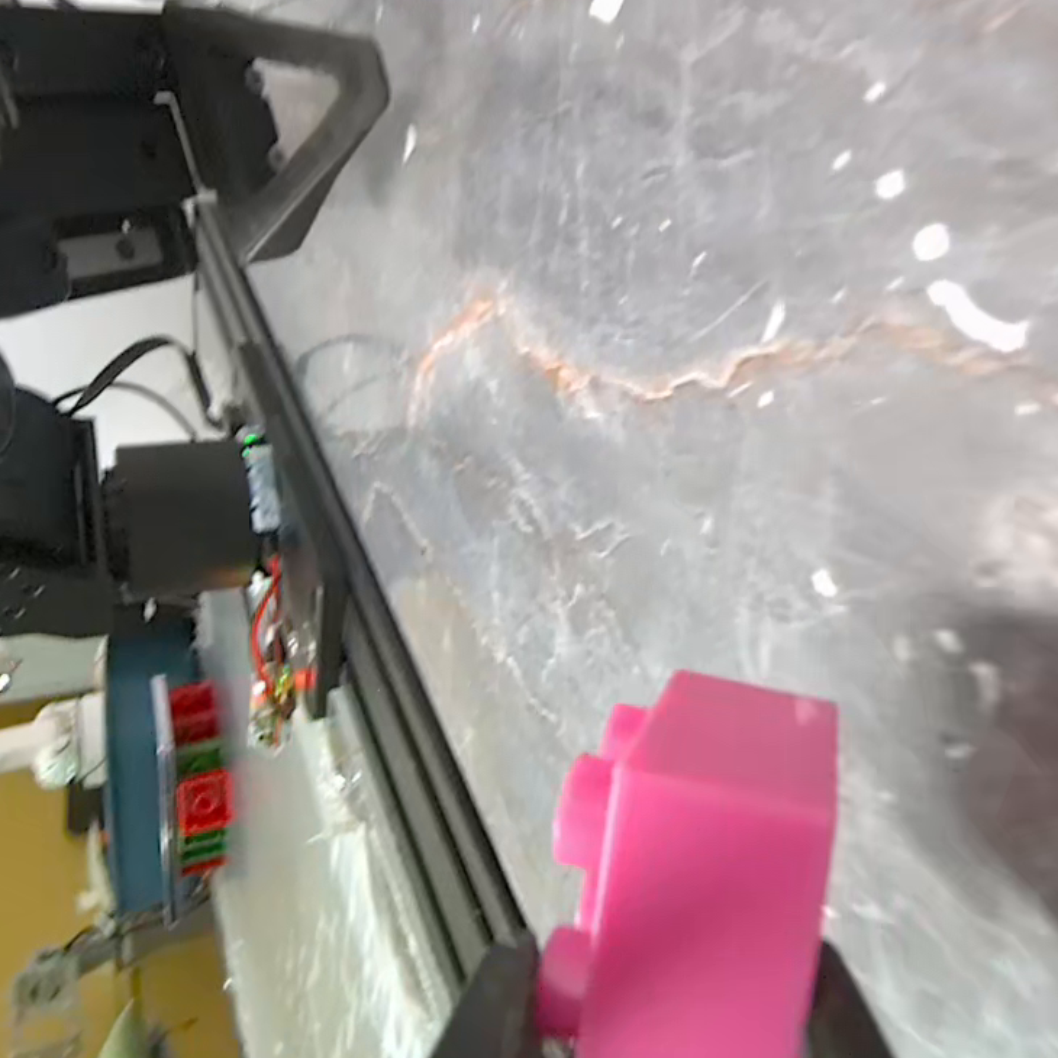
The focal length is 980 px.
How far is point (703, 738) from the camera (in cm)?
9.2
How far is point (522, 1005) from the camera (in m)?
0.08
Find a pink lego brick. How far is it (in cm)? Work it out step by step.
Pixel: (694, 819)
Endpoints: (578, 910), (819, 941)
Span in pixels = √((819 − 578)² + (941 − 910)²) = 243 px
True span ≈ 2.1 cm
Distance = focal length × true span ÷ span in pixels = 980 × 2.1 ÷ 243 = 8.5 cm
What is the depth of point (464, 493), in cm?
24.9
